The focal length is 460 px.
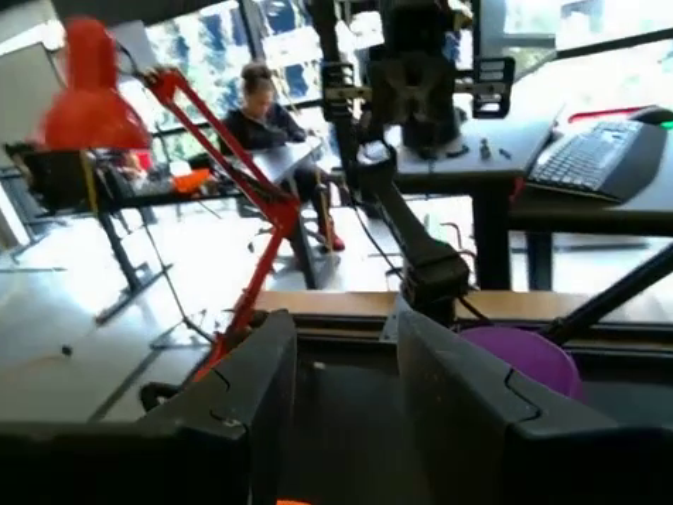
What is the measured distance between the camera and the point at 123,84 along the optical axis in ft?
1.530

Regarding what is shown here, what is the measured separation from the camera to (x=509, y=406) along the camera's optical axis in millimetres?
63

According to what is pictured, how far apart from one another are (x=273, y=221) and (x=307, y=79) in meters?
2.779

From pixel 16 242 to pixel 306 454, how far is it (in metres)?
4.952

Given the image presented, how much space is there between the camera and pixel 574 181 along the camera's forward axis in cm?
89.2

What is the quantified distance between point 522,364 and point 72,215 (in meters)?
2.547

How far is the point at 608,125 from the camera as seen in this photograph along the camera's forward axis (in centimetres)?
112.0

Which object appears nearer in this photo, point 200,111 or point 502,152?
point 200,111

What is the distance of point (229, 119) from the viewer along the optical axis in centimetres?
281.2

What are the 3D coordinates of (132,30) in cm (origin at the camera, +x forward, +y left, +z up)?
(292.1, 135.0, 146.5)

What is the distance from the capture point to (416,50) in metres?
0.483

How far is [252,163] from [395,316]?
34.0cm

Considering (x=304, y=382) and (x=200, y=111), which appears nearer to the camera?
(x=200, y=111)

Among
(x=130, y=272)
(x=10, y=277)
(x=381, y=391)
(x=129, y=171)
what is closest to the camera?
(x=381, y=391)

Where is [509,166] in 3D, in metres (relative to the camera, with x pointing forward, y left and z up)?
(0.895, -0.327, 0.164)

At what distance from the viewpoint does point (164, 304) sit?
2.854 metres

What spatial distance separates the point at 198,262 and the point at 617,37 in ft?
9.651

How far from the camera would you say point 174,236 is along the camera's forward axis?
148.15 inches

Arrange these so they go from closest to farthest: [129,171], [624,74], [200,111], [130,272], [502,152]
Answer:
[200,111], [502,152], [129,171], [624,74], [130,272]

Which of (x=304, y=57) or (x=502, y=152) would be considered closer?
(x=502, y=152)

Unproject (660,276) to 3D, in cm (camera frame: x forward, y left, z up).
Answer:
(54.1, -36.5, -2.7)

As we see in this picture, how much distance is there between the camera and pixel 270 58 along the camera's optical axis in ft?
10.446

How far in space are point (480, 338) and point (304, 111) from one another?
9.748ft
